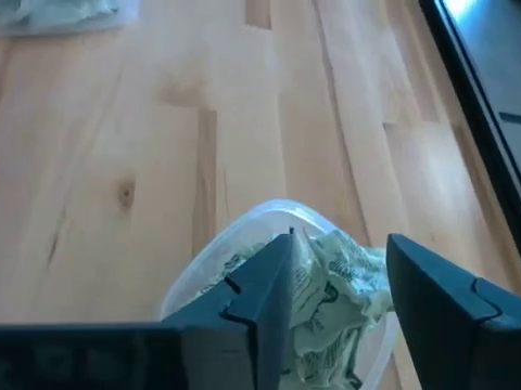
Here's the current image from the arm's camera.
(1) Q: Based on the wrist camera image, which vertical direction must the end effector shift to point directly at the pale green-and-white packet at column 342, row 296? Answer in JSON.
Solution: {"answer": "down"}
